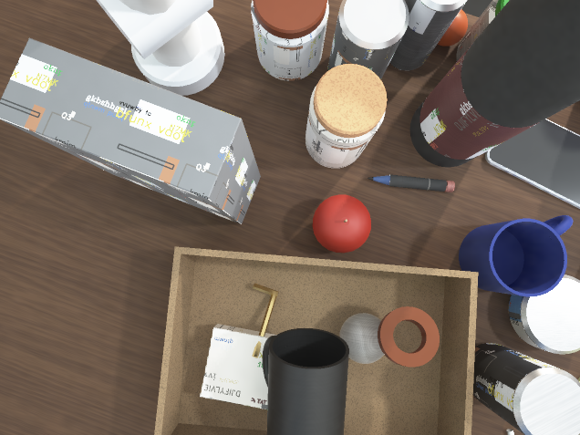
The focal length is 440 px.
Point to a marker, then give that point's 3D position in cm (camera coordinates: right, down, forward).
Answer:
(416, 182), at (14.5, -4.0, 50.2)

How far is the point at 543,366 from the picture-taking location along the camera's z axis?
15.16 inches

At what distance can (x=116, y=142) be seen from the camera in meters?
0.30

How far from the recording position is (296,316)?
0.50 m

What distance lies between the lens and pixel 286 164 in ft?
1.70

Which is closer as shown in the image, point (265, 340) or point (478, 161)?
point (265, 340)

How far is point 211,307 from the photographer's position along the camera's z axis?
49.8 cm

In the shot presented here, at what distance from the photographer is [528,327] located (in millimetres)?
466

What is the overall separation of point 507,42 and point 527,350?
1.181ft

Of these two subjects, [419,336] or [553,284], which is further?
[419,336]

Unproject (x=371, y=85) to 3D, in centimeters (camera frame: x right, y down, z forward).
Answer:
(7.2, -11.6, 38.5)

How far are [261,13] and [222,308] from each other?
12.31 inches

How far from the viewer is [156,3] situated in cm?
36.6

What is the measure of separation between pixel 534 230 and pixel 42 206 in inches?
21.55

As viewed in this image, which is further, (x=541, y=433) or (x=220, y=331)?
(x=220, y=331)

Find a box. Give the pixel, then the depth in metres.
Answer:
[235,367], 0.463 metres

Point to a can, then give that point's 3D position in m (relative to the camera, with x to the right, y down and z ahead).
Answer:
[368,33], at (0.073, -0.170, 0.405)

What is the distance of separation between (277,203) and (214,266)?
0.337 ft

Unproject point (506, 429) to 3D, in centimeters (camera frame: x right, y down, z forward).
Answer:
(24.2, 23.6, 48.9)

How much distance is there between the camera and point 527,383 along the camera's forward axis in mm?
376

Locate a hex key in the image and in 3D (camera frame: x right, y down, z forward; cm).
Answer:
(266, 315), at (-2.5, 10.8, 47.8)
